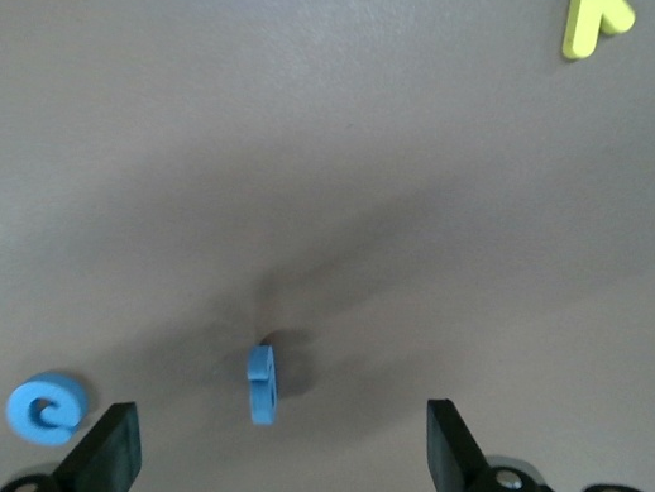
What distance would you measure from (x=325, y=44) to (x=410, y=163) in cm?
5.5

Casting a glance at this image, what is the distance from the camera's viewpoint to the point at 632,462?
23.4 centimetres

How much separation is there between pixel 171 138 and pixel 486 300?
145mm

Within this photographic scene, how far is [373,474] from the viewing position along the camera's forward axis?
234 millimetres

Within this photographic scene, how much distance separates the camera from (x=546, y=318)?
21.2 cm

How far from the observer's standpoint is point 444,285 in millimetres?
206

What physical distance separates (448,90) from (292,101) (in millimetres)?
59

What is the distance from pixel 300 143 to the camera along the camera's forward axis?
0.619ft

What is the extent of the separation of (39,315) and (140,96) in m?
0.104

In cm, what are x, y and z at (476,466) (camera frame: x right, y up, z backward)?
(3.5, -5.1, -11.6)

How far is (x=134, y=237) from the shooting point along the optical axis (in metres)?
0.198

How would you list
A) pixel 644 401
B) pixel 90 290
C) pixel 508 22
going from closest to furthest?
pixel 508 22 → pixel 90 290 → pixel 644 401

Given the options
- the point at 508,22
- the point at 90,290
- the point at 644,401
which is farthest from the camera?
the point at 644,401

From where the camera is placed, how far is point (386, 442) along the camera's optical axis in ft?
0.750

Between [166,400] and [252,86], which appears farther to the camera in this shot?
[166,400]

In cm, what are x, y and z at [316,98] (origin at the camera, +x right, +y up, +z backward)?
(-0.4, 5.6, -18.4)

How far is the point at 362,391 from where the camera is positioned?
0.220 metres

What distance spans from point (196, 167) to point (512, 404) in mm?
172

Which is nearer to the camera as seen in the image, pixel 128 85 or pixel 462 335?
pixel 128 85

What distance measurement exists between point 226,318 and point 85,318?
61 mm

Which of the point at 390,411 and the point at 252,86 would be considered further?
the point at 390,411

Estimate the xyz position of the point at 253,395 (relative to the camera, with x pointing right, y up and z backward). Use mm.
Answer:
(-30, -61, -200)

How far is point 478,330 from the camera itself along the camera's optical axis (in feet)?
0.699
